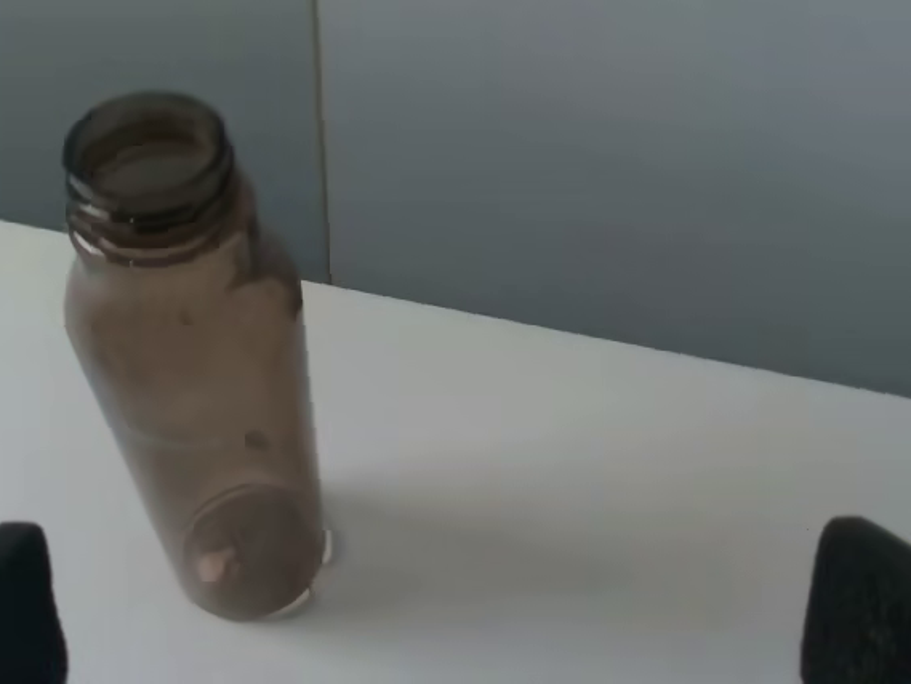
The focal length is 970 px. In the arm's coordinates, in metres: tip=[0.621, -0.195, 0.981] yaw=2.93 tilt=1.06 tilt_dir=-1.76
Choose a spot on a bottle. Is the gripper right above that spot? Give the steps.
Bottle: pixel (183, 303)
Spot straight below the gripper: below the picture
Error right in the picture ≈ -0.058 m
Error up in the picture ≈ 0.110 m
Picture right, in the arm's axes = (cos(yaw), sin(yaw)) = (cos(2.93), sin(2.93)) = (-0.978, 0.210)
Picture up, in the arm's axes = (-sin(yaw), cos(yaw)) = (-0.210, -0.978)
Move = error right × picture right + error up × picture up = -0.058 × (-0.978, 0.210) + 0.110 × (-0.210, -0.978) = (0.034, -0.120) m
New position = tip + move = (0.621, -0.195) + (0.034, -0.120) = (0.655, -0.315) m
Length of the move = √(0.034² + (-0.120)²) = 0.125 m
Lined up (within 0.02 m)? 0.125 ≥ 0.02, so no
